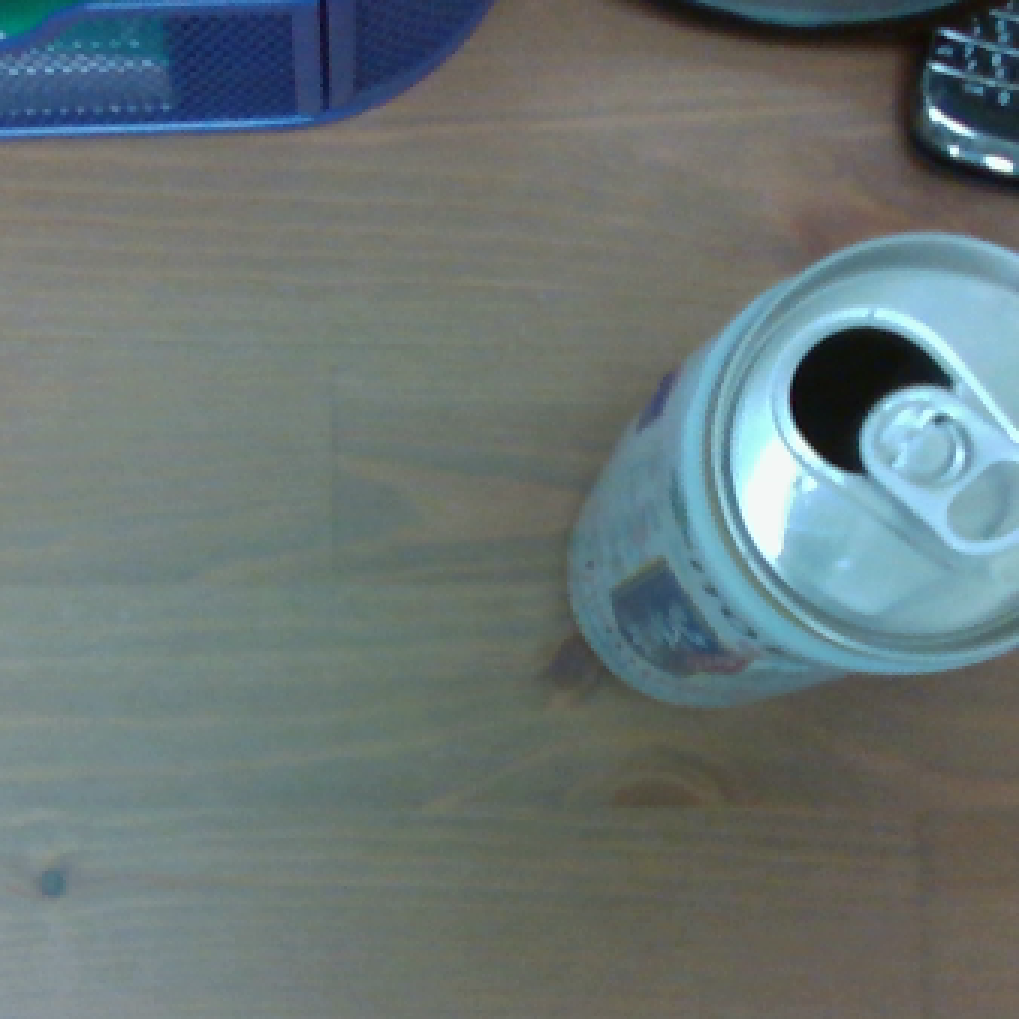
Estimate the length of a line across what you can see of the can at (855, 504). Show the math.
Physical size ≈ 5.2 cm
Edges: (817, 268), (883, 672)
Apparent size = sqrt((883 - 817)^2 + (672 - 268)^2) = 409 px
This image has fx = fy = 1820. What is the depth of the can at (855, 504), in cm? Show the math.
Distance = focal length * physical size / apparent size = 1820 * 5.2 / 409 = 23.1 cm
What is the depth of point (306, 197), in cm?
38.2
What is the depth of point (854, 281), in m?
0.23
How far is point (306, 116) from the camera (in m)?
0.38
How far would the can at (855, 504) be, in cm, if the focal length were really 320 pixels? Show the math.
Distance = focal length * physical size / apparent size = 320 * 5.2 / 409 = 4.1 cm
